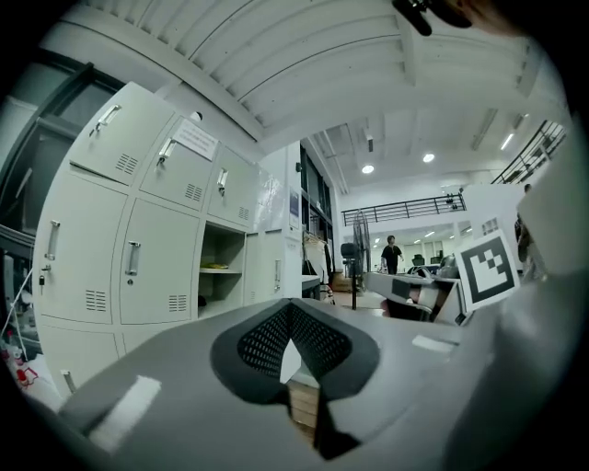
Q1. At which pixel can you see a label, and how far away, in cm?
A1. (x=194, y=140), 49.1 centimeters

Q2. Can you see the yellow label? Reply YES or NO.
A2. NO.

Q3. distance from camera to pixel (x=236, y=176), in cm?
A3. 72.1 centimeters.

Q4. Is pixel (x=415, y=241) or is pixel (x=281, y=150) the farther one from the camera?
A4. Pixel (x=415, y=241).

